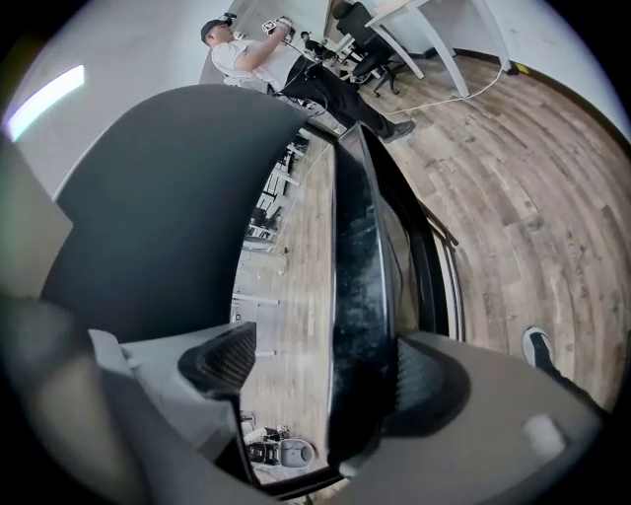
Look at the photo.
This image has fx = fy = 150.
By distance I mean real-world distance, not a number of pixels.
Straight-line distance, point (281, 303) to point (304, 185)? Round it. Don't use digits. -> Two hundred six centimetres
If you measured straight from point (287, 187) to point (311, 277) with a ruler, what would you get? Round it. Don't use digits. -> Two hundred eighty-eight centimetres
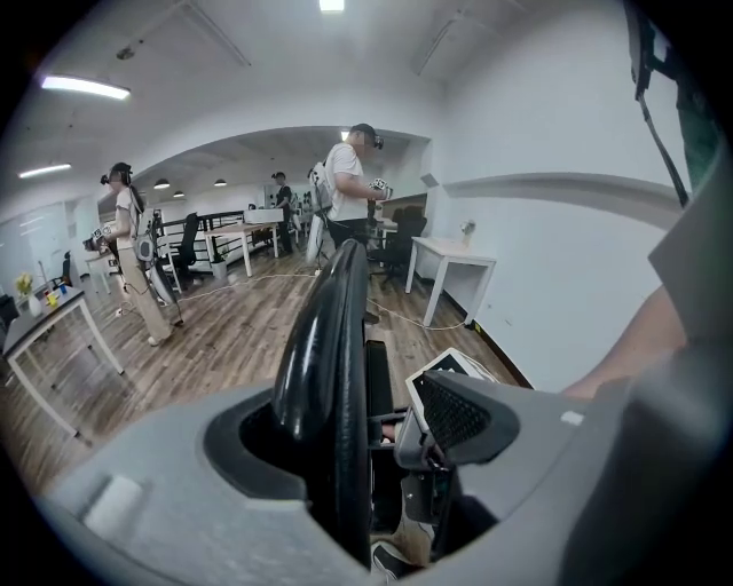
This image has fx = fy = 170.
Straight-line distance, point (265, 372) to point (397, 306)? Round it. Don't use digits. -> One hundred fifty-six centimetres
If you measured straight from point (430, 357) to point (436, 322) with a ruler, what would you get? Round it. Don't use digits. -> Fifty-seven centimetres
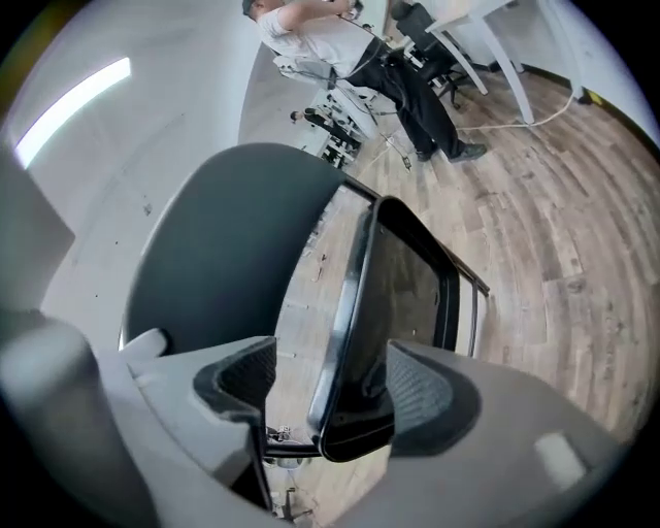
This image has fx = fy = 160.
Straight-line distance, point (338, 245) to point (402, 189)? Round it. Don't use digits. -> One hundred thirteen centimetres
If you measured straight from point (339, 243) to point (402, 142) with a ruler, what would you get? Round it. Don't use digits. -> One hundred sixty-six centimetres
